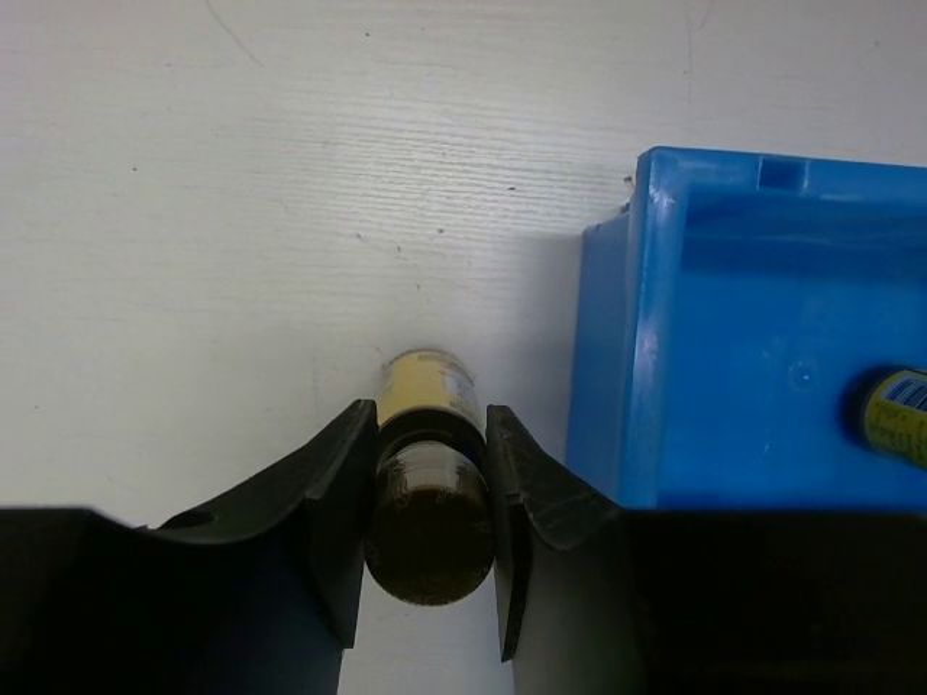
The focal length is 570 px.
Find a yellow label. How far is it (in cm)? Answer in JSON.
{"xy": [895, 409], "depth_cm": 24.2}
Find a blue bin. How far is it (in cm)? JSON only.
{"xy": [755, 278], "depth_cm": 26.2}
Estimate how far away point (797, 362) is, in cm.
26.9
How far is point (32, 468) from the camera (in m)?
0.268
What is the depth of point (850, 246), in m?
0.259
